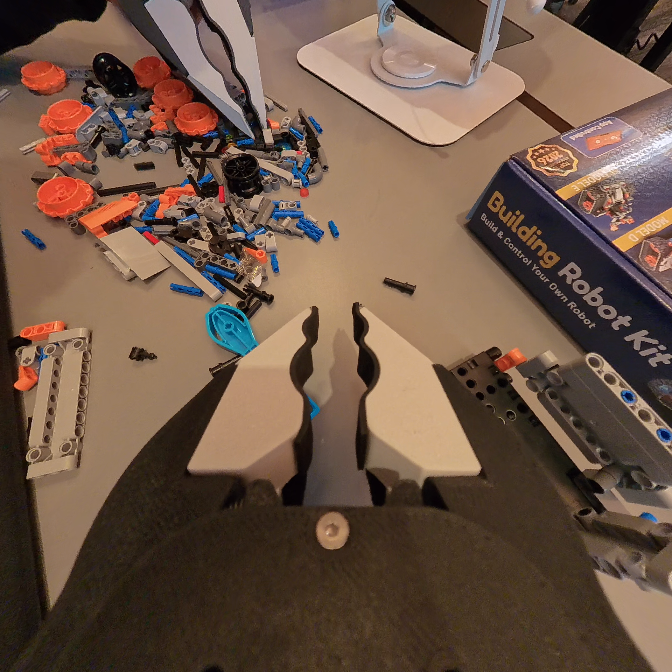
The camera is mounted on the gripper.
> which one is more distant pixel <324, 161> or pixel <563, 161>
pixel <324, 161>
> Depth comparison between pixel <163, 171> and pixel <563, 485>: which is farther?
pixel <163, 171>
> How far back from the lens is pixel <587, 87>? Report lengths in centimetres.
31.6 centimetres
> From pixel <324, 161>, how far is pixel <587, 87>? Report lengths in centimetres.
32.1 centimetres
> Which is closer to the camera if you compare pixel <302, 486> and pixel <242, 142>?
pixel <302, 486>
